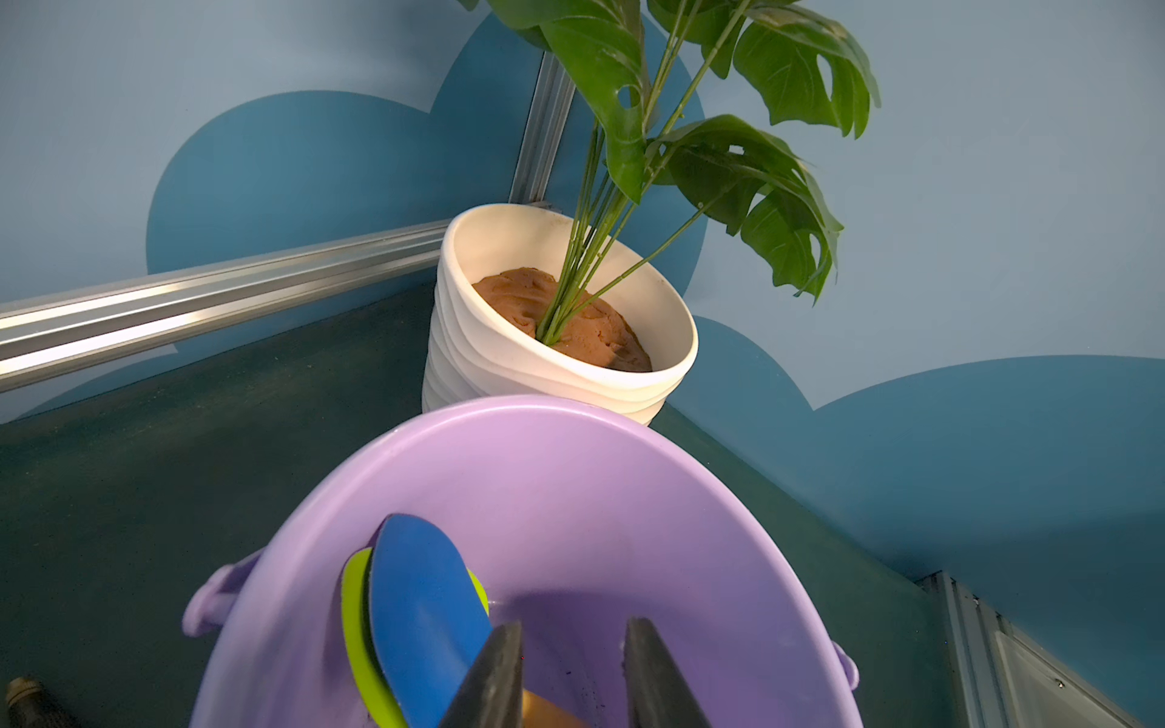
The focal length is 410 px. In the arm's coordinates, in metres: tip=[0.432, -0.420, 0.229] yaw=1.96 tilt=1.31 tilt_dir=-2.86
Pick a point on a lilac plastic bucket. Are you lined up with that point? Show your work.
Lilac plastic bucket: at (596, 529)
Going straight down, the gripper lands: below the image
Gap right in the image ≈ 0.053 m
Gap up in the image ≈ 0.090 m
Image right, in the arm's axes = (cos(yaw), sin(yaw)) = (cos(1.96), sin(1.96)) = (-0.379, 0.925)
Image up, in the arm's axes = (-sin(yaw), cos(yaw)) = (-0.925, -0.379)
Move = gap right × image right + gap up × image up = 0.053 × (-0.379, 0.925) + 0.090 × (-0.925, -0.379) = (-0.103, 0.015) m
New position = tip + move = (0.432, -0.420) + (-0.103, 0.015) = (0.329, -0.405) m
Length of the move = √((-0.103)² + 0.015²) = 0.104 m
Lined up (within 0.02 m)? 0.104 ≥ 0.02, so no
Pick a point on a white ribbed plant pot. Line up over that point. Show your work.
White ribbed plant pot: at (487, 360)
Going straight down, the gripper lands: below the image
Gap right in the image ≈ -0.031 m
Gap up in the image ≈ 0.157 m
Image right, in the arm's axes = (cos(yaw), sin(yaw)) = (cos(1.96), sin(1.96)) = (-0.379, 0.925)
Image up, in the arm's axes = (-sin(yaw), cos(yaw)) = (-0.925, -0.379)
Move = gap right × image right + gap up × image up = -0.031 × (-0.379, 0.925) + 0.157 × (-0.925, -0.379) = (-0.133, -0.088) m
New position = tip + move = (0.432, -0.420) + (-0.133, -0.088) = (0.299, -0.508) m
Length of the move = √((-0.133)² + (-0.088)²) = 0.159 m
Lined up to begin with (within 0.02 m)? 0.159 ≥ 0.02, so no
